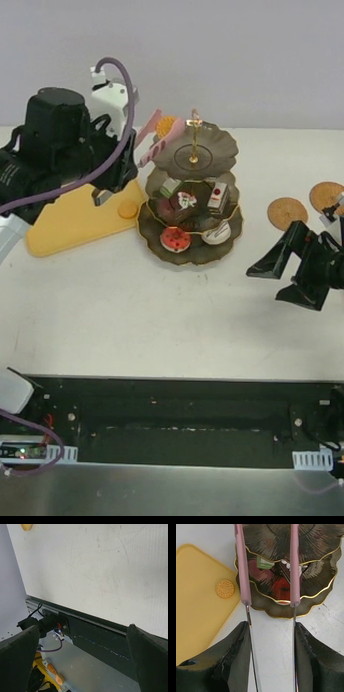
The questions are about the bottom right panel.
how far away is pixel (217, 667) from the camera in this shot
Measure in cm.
6.7 centimetres.

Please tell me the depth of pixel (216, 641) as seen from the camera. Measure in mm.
490 millimetres.

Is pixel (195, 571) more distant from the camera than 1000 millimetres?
No.

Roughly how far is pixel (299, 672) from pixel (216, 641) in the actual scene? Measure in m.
0.408 metres.

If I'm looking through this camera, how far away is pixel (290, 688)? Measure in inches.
18.3 inches.

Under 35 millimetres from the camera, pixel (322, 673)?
No.

